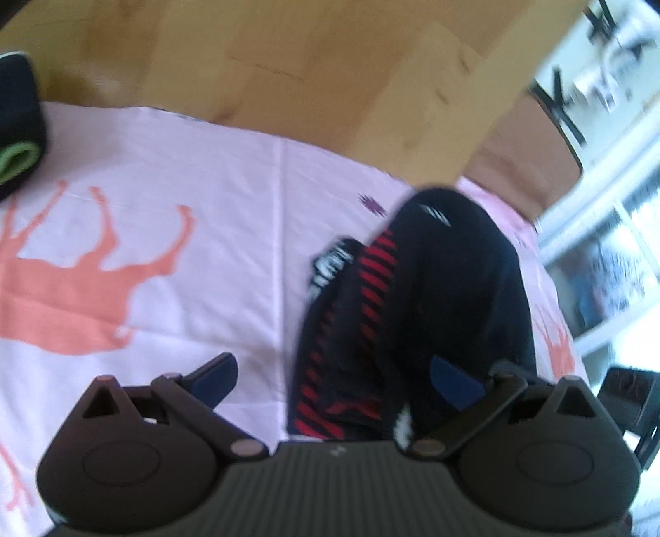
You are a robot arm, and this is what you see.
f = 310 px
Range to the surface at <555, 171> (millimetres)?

453 mm

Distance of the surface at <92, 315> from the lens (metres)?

0.123 m

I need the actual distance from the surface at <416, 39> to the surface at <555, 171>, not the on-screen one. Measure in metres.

0.388 m

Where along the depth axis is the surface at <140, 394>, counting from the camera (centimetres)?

7.9 cm

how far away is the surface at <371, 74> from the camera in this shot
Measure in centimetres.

28.5 cm

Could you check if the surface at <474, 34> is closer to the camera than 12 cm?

No

